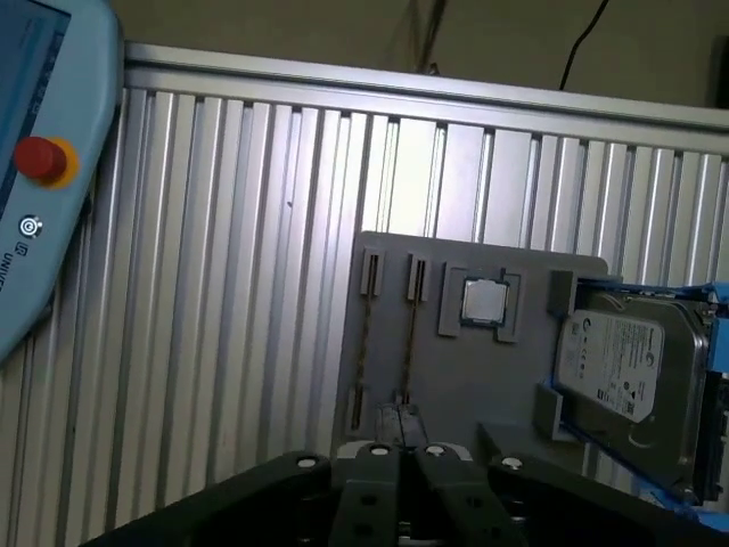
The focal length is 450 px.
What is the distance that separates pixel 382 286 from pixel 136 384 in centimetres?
21.8

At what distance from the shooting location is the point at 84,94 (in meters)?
0.32

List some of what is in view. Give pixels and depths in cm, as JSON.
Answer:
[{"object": "ram", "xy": [409, 335], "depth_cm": 36.1}, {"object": "grey tray", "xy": [456, 389], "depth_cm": 36.3}]

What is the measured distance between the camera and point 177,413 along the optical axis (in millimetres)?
369

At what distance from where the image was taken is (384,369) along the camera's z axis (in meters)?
0.36

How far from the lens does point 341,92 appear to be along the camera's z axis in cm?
36.6

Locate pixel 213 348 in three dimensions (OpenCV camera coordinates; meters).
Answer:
(-0.124, 0.057, 0.368)

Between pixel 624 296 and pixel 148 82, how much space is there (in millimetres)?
389

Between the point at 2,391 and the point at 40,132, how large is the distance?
0.21 meters

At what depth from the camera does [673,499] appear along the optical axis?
0.23 metres

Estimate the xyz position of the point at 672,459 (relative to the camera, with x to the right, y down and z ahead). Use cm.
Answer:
(15.7, 9.3, 22.8)

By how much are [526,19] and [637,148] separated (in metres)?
0.72

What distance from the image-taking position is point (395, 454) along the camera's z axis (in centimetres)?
11.7

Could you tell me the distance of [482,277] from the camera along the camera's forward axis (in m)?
0.36

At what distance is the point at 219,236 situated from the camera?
0.36 meters
